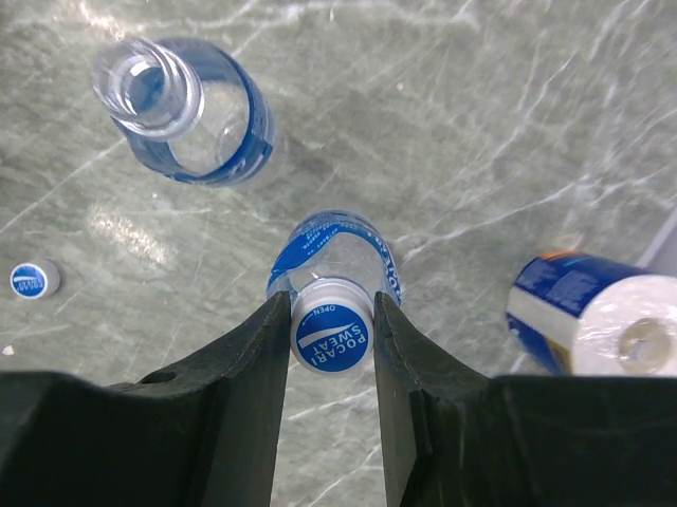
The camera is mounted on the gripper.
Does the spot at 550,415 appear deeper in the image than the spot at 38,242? no
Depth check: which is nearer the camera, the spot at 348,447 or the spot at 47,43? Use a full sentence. Of the spot at 348,447 and the spot at 47,43, nearest the camera position is the spot at 47,43.
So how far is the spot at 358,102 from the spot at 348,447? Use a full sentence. The distance separating the spot at 358,102 and the spot at 348,447 is roughly 30.4 centimeters.
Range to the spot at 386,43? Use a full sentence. Along the camera's viewing axis, the spot at 386,43 is 33.3 centimeters out.
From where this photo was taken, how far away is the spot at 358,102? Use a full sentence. The estimated depth of the spot at 358,102 from the camera is 33.8 centimeters.
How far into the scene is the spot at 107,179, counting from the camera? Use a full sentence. The spot at 107,179 lies at roughly 33.2 centimeters from the camera.
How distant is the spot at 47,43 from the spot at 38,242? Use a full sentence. From the spot at 38,242 to the spot at 47,43 it is 15.5 centimeters.
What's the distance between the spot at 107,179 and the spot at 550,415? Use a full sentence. The straight-line distance between the spot at 107,179 and the spot at 550,415 is 37.2 centimeters.
